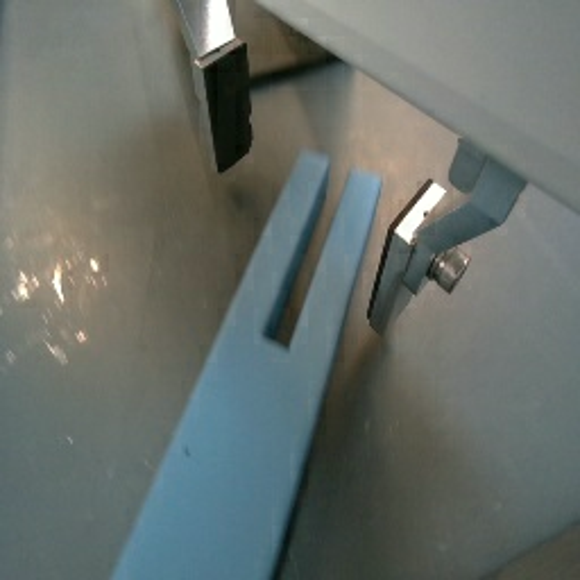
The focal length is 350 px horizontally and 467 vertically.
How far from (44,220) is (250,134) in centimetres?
10.4

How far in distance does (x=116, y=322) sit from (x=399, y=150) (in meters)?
0.152

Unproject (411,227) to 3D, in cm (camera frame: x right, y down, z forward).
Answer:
(3.6, -1.3, 10.1)

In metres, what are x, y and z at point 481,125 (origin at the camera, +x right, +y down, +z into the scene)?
(0.031, -0.019, 0.054)

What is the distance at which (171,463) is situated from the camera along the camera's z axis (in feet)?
0.341

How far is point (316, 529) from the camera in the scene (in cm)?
11.1

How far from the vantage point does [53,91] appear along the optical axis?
0.702 ft

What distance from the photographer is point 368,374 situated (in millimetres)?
133

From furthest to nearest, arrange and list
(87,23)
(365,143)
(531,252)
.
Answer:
(87,23) > (365,143) > (531,252)

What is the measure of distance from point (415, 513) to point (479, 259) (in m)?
0.089

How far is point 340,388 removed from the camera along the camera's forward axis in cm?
13.1

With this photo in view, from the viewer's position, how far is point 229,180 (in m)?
0.179

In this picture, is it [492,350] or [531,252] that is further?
[531,252]

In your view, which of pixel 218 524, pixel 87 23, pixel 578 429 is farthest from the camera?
pixel 87 23

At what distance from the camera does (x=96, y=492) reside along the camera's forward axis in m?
0.116

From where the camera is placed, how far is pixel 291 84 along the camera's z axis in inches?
8.45

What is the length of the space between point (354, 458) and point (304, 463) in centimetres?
2.2

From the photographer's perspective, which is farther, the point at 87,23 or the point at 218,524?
the point at 87,23

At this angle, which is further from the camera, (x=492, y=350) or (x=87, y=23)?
(x=87, y=23)

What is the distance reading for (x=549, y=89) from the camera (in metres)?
0.047

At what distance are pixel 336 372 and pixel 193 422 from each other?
0.054 meters

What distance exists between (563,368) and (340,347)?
8.5 cm

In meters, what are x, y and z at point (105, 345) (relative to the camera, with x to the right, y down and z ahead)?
(-0.071, 0.016, 0.139)
